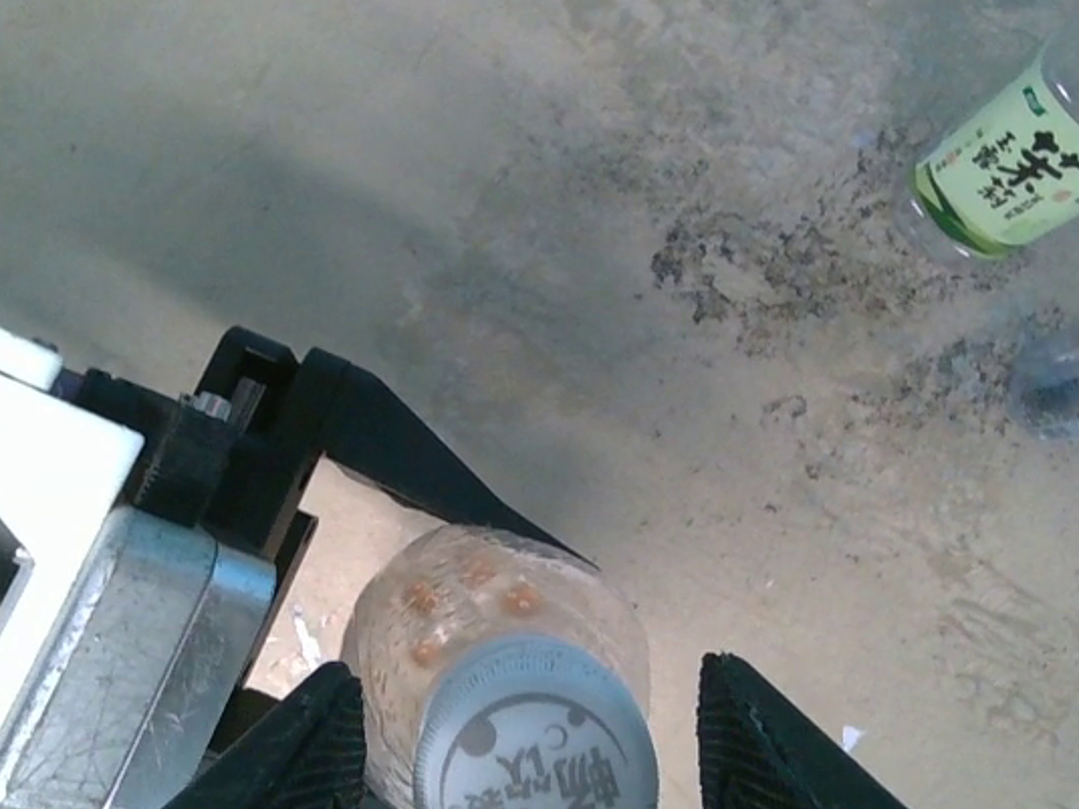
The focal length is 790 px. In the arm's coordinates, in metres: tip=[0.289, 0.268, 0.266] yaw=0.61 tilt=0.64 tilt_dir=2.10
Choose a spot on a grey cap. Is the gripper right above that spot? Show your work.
Grey cap: pixel (537, 775)
Where the gripper would land: (531, 694)
Error right in the image ≈ 0.000 m
Error up in the image ≈ -0.010 m
Image right, in the arm's axes = (cos(yaw), sin(yaw)) = (cos(0.61), sin(0.61)) = (0.820, 0.573)
Image up, in the arm's axes = (-sin(yaw), cos(yaw)) = (-0.573, 0.820)
Move = error right × image right + error up × image up = 0.000 × (0.820, 0.573) + (-0.010) × (-0.573, 0.820) = (0.006, -0.008) m
Target = tip + move = (0.289, 0.268) + (0.006, -0.008) = (0.295, 0.260) m
Length of the move = √(0.006² + (-0.008)²) = 0.010 m
Lined up (within 0.02 m)? 0.010 < 0.02, so yes
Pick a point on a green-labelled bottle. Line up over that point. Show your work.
Green-labelled bottle: pixel (1025, 152)
Where the gripper would land: (531, 694)
Error right in the image ≈ 0.192 m
Error up in the image ≈ 0.162 m
Image right, in the arm's axes = (cos(yaw), sin(yaw)) = (cos(0.61), sin(0.61)) = (0.820, 0.573)
Image up, in the arm's axes = (-sin(yaw), cos(yaw)) = (-0.573, 0.820)
Move = error right × image right + error up × image up = 0.192 × (0.820, 0.573) + 0.162 × (-0.573, 0.820) = (0.065, 0.243) m
Target = tip + move = (0.289, 0.268) + (0.065, 0.243) = (0.354, 0.511) m
Length of the move = √(0.065² + 0.243²) = 0.252 m
Lined up before the move (within 0.02 m)? 0.252 ≥ 0.02, so no
